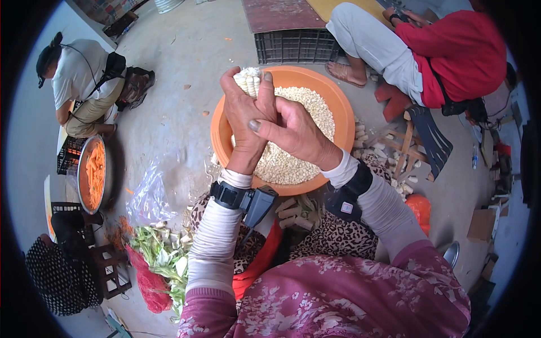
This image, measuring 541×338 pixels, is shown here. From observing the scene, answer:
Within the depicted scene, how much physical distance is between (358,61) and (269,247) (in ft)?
2.692

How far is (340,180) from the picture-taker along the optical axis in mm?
250

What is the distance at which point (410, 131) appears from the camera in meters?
0.492

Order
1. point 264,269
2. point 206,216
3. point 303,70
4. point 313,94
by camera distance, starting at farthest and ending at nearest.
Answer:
point 313,94 > point 303,70 > point 264,269 > point 206,216

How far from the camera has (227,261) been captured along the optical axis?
0.259 metres

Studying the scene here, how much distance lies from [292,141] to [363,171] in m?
0.124

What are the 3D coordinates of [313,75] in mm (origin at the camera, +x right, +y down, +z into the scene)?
(161, -345, 595)

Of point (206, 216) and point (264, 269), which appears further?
point (264, 269)

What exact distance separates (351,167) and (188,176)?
2.443 feet

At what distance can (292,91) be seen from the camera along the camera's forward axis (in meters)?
0.700

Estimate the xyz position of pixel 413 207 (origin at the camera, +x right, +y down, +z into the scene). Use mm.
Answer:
(700, 211, 619)

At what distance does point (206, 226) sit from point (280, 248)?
11.94 inches

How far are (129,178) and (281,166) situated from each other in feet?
3.046

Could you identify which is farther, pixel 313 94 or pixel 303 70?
pixel 313 94

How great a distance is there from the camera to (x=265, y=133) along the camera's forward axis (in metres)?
0.218

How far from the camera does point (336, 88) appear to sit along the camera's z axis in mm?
578

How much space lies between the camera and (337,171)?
9.35 inches

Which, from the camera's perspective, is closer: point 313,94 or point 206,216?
point 206,216

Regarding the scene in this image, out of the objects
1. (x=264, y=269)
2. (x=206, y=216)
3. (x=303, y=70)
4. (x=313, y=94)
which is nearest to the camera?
(x=206, y=216)

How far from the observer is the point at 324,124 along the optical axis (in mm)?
665

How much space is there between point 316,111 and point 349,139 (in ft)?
0.630

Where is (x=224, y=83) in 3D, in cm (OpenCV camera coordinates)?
(-6.6, -11.4, 22.0)

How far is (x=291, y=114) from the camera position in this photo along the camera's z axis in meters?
0.221
